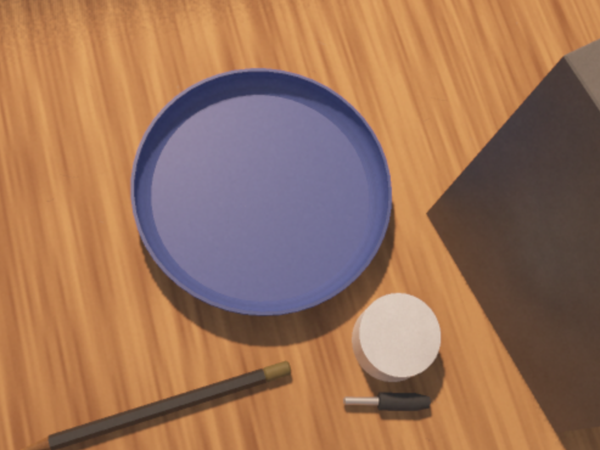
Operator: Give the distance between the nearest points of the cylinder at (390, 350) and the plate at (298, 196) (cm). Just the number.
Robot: 1.5
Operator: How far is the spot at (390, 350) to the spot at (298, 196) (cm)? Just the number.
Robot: 9.6
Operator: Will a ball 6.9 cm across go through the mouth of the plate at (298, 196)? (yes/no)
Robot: yes
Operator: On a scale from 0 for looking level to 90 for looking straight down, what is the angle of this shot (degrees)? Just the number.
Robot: 72
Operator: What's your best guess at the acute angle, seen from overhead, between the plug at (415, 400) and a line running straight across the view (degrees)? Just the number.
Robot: 1
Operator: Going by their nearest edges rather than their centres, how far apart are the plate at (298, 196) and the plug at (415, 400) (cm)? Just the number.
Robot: 4.7
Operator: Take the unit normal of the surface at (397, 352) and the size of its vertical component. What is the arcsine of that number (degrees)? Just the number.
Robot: 90
